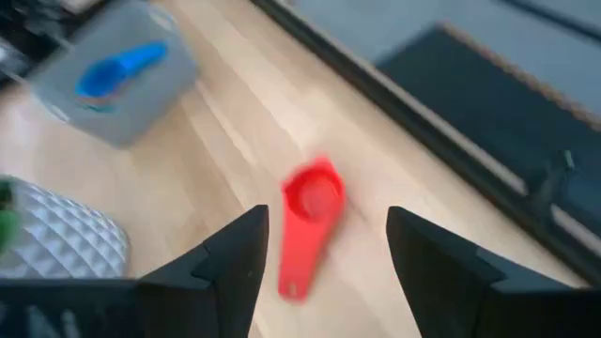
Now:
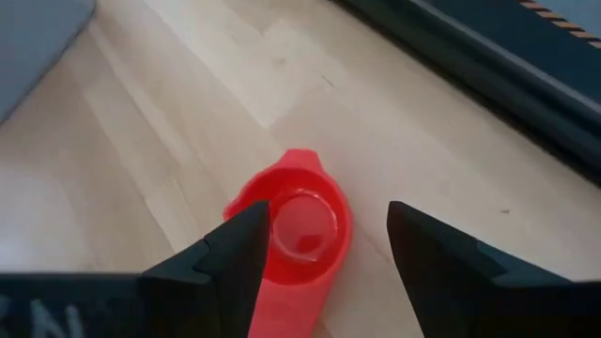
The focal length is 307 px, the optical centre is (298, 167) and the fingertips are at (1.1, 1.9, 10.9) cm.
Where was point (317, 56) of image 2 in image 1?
[334, 110]
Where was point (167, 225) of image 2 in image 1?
[240, 195]
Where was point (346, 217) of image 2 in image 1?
[343, 194]
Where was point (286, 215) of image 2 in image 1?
[311, 191]
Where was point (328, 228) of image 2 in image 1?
[332, 199]
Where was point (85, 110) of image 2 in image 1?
[191, 130]
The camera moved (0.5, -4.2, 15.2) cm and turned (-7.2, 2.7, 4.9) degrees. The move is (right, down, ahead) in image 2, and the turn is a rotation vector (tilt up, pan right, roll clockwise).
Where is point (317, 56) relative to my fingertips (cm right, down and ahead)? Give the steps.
In image 1: (334, 110)
Lens distortion: small
Without the rotation = (334, 110) rotated by (7.2, -2.7, -4.9) degrees = (314, 67)
Parallax in y = 67 − 56 = 11 px
Pixels from centre = 67 − 167 = -100 px
Depth = (focal length × move down − pixels from centre × move ahead) ÷ parallax = (307 × (-4.2) − (-100) × 15.2) ÷ 11 = (-1289.4 − (-1520)) ÷ 11 = 230.6 ÷ 11 = 21.0 cm
Right of the camera = (x − centre x) × depth ÷ focal length = (317 − 298) × 21.0 ÷ 307 = 1.3 cm
Down from the camera = (y − centre y) × depth ÷ focal length = (56 − 167) × 21.0 ÷ 307 = -7.6 cm
From the fingertips = (right, down, depth) − fingertips = (1.3, -7.6, 21.0) − (1.1, 1.9, 10.9) = (0.2, -9.5, 10.1) cm
Is that point where the fingertips would close? no
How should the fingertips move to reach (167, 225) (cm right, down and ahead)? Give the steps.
In image 1: (240, 195)
Lens distortion: small
Without the rotation = (240, 195) rotated by (7.2, -2.7, -4.9) degrees = (226, 162)
Parallax in y = 162 − 225 = -63 px
Pixels from centre = 162 − 167 = -5 px
Depth = (focal length × move down − pixels from centre × move ahead) ÷ parallax = (307 × (-4.2) − (-5) × 15.2) ÷ (-63) = (-1289.4 − (-76)) ÷ (-63) = -1213.4 ÷ (-63) = 19.3 cm
Right of the camera = (x − centre x) × depth ÷ focal length = (167 − 298) × 19.3 ÷ 307 = -8.2 cm
Down from the camera = (y − centre y) × depth ÷ focal length = (225 − 167) × 19.3 ÷ 307 = 3.6 cm
From the fingertips = (right, down, depth) − fingertips = (-8.2, 3.6, 19.3) − (1.1, 1.9, 10.9) = (-9.3, 1.7, 8.4) cm
Is that point where the fingertips would close? no
